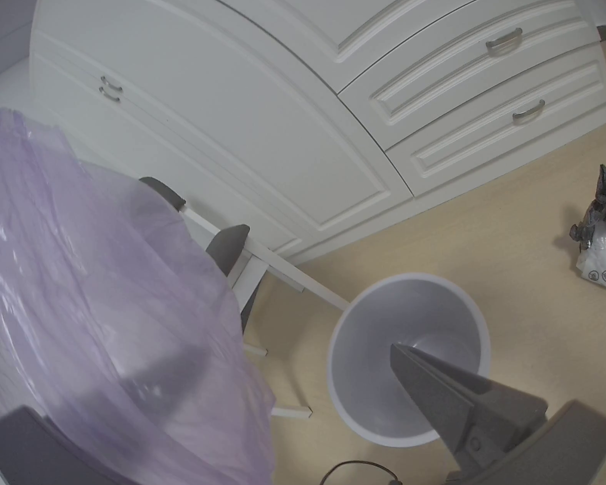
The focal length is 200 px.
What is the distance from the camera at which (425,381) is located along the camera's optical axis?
5.9cm

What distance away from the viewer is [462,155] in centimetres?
41.8

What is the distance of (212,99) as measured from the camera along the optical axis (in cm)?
43.0

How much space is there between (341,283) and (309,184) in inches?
14.37

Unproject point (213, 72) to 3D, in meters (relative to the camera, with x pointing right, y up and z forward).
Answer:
(-0.214, 0.420, 0.374)

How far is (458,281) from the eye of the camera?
40.4cm

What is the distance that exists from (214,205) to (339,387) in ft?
2.480

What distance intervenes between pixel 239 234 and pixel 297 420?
22.82 inches

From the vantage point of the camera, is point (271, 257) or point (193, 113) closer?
point (271, 257)

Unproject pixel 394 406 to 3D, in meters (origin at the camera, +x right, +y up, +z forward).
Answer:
(0.173, -0.300, 0.281)

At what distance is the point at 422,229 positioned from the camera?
57.3 cm

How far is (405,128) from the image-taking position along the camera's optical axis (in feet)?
1.349

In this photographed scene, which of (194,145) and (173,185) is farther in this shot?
(173,185)

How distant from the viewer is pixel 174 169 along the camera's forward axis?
63.9 cm

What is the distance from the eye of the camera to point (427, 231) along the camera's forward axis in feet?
1.820

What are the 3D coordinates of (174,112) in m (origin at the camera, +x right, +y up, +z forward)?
(-0.377, 0.390, 0.464)

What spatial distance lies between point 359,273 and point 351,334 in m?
0.378

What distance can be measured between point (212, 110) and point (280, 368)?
0.881m

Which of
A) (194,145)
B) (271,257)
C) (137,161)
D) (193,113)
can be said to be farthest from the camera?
(137,161)

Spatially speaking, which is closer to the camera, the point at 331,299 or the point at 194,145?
the point at 331,299

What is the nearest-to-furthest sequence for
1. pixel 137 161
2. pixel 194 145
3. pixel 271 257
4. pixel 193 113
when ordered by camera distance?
pixel 271 257 < pixel 193 113 < pixel 194 145 < pixel 137 161

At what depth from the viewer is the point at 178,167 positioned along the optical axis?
632 millimetres

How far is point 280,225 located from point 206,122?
0.448m
